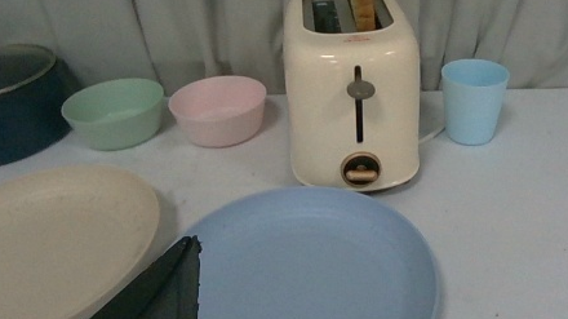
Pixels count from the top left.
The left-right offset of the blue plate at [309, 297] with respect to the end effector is 4.0 cm to the left.
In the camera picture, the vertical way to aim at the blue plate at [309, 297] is down.
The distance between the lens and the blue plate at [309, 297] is 42.1 cm.
